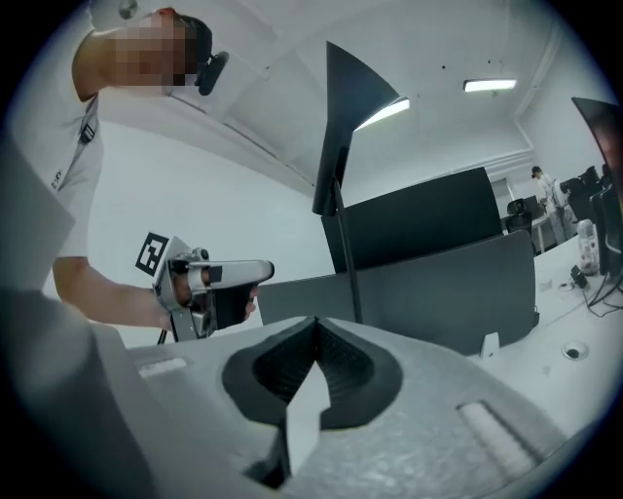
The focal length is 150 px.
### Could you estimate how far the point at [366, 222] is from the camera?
Its depth is about 0.482 m.

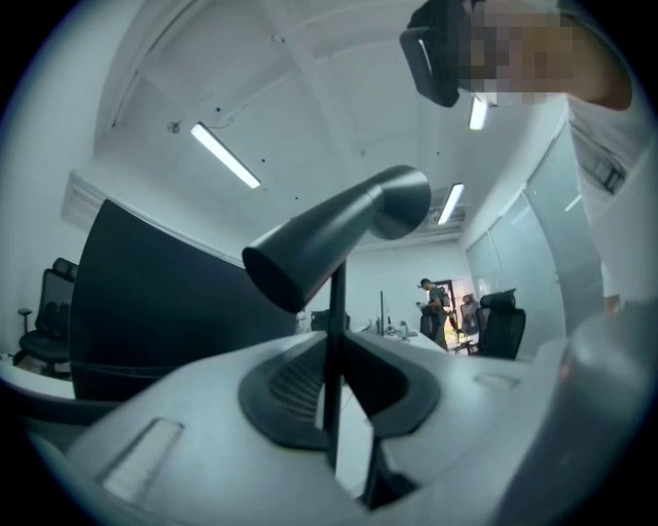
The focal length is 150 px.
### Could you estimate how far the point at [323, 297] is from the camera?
Its depth is about 4.401 m.

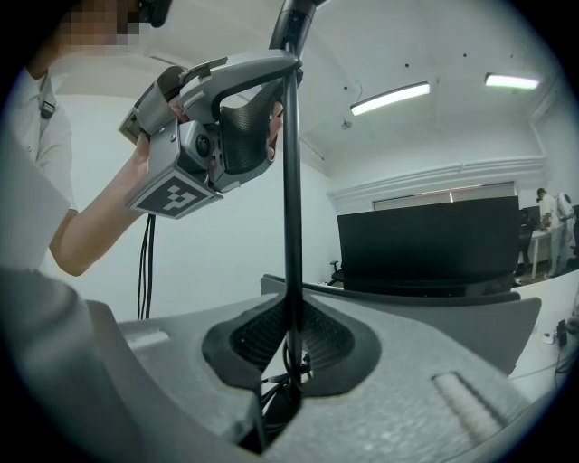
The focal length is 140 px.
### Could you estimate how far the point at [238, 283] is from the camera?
Its depth is about 1.391 m.

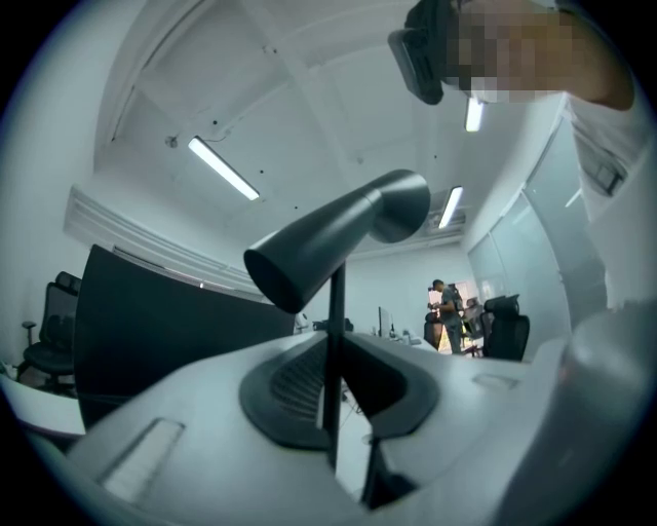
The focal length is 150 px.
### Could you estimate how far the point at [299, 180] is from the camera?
Its depth is about 2.658 m.

